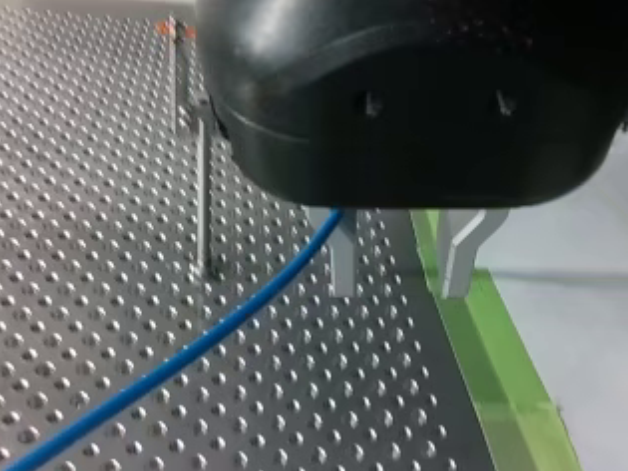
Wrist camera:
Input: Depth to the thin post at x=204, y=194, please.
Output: From the viewpoint of this photo, the thin post at x=204, y=194 is 0.365 meters away.
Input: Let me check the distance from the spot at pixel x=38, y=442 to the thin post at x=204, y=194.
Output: Between the spot at pixel x=38, y=442 and the thin post at x=204, y=194, the distance is 0.155 meters.
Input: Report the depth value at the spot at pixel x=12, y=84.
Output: From where the picture was taken, the spot at pixel x=12, y=84 is about 0.552 meters away.
